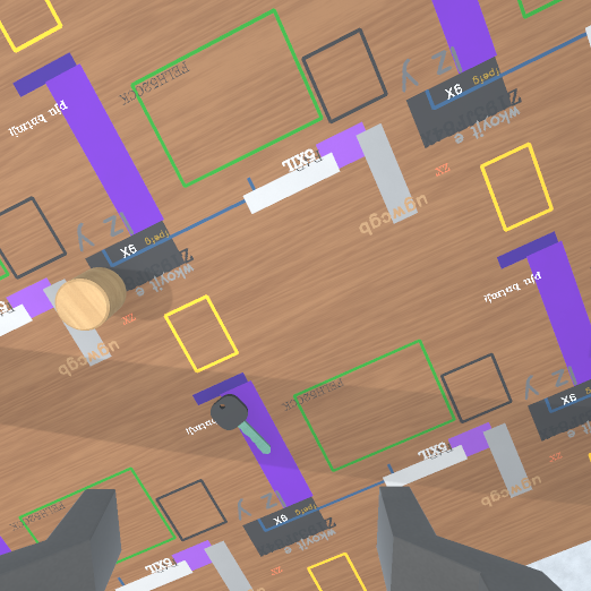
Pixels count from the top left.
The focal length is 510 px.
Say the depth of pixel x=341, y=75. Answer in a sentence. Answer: Seen from the camera, pixel x=341, y=75 lies at a depth of 31.0 centimeters.
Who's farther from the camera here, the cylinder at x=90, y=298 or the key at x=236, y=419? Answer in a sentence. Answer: Between the cylinder at x=90, y=298 and the key at x=236, y=419, the object deeper in the scene is the key.
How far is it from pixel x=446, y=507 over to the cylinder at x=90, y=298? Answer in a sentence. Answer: The 3D distance between pixel x=446, y=507 and the cylinder at x=90, y=298 comes to 30.1 centimeters.
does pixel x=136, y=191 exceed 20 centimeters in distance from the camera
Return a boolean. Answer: True
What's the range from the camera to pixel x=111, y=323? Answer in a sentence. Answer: The depth at pixel x=111, y=323 is 34.9 centimeters.
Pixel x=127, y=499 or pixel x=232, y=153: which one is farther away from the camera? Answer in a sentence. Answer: Comparing pixel x=127, y=499 with pixel x=232, y=153, the object at greater depth is pixel x=127, y=499.
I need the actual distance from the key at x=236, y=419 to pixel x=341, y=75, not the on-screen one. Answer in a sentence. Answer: The vector from the key at x=236, y=419 to pixel x=341, y=75 has a length of 24.1 centimeters.
